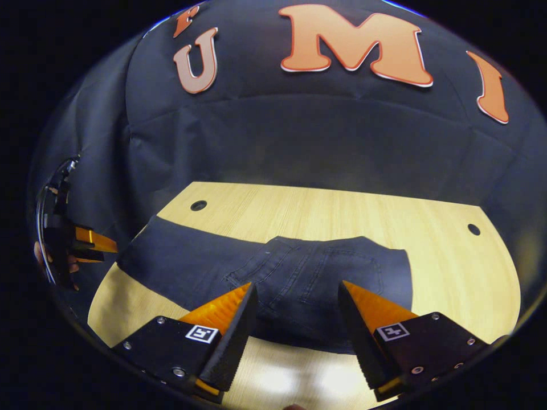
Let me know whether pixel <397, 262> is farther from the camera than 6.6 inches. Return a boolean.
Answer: True
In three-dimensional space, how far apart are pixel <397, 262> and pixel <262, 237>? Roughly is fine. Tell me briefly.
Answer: approx 12 inches
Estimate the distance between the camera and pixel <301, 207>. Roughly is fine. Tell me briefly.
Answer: About 19 inches.
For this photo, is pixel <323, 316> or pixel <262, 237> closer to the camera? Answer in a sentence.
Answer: Pixel <323, 316> is nearer the lens.
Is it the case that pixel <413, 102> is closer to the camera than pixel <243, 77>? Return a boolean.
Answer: True
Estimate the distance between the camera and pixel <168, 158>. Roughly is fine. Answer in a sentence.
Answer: The depth is 27 inches.
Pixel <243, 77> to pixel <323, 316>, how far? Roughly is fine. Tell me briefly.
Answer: About 24 inches.
